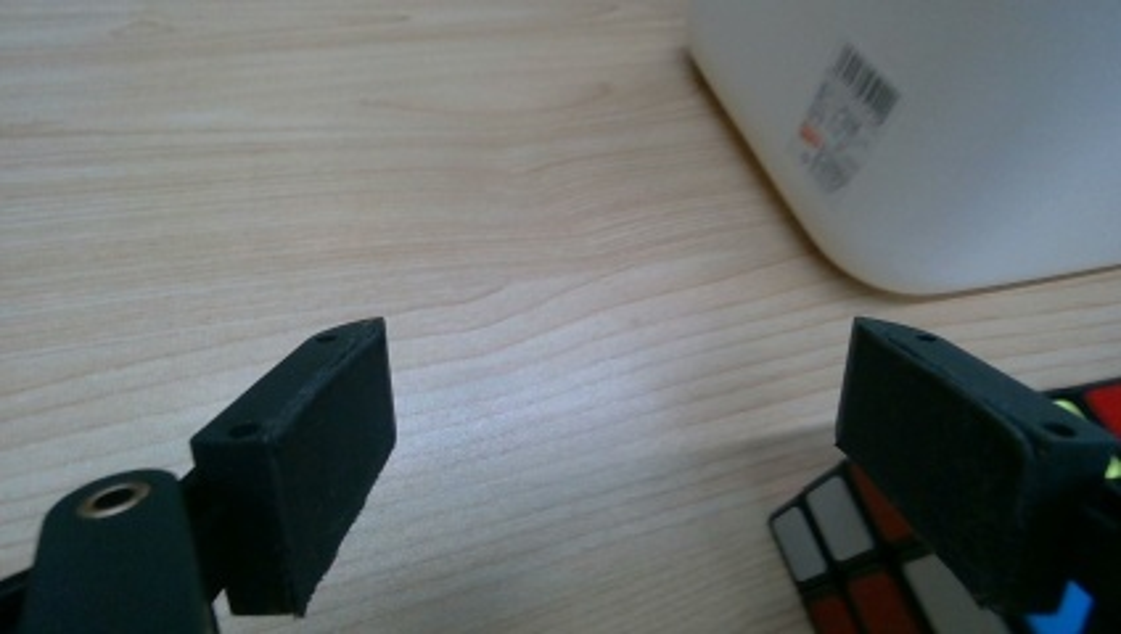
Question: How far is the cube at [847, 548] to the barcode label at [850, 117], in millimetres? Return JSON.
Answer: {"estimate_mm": 114}

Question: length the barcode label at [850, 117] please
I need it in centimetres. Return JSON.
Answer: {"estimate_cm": 3.6}

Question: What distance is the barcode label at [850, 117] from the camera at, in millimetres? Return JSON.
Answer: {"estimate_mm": 159}

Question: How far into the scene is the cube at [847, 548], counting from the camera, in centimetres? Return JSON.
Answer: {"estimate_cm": 11.5}

